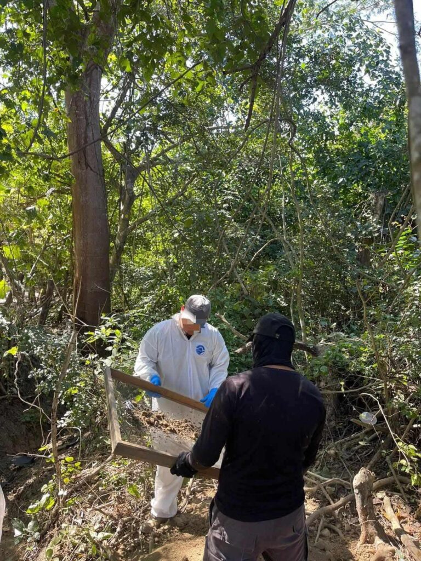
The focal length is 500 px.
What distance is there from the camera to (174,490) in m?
4.06

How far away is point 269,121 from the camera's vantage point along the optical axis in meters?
3.37

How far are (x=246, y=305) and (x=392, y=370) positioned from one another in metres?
2.48

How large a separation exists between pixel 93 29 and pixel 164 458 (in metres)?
3.60

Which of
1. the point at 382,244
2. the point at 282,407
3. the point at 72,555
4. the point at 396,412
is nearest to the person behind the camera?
the point at 282,407

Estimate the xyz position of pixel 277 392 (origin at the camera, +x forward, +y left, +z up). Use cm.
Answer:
(227, -30, -51)

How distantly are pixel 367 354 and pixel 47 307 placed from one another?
5.04 metres

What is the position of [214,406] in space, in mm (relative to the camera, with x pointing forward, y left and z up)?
(2322, -19, -581)

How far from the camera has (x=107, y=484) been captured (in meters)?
4.52

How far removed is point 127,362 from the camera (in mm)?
5191

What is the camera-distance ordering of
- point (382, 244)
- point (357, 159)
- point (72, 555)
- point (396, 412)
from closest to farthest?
point (72, 555) < point (396, 412) < point (382, 244) < point (357, 159)

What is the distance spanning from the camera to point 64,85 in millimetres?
4102

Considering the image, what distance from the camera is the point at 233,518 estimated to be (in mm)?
2332

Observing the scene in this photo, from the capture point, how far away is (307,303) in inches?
293

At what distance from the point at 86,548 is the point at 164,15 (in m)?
5.97

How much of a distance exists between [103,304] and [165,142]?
2.90 meters

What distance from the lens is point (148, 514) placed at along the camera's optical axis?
4.32 meters

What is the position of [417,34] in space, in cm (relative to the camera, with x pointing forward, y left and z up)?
(404, -166, 197)

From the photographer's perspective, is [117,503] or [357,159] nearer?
[117,503]

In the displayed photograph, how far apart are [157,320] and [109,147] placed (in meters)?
2.49

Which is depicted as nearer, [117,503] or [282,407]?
[282,407]

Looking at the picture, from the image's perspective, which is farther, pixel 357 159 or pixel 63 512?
pixel 357 159

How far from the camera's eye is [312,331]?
21.0 ft
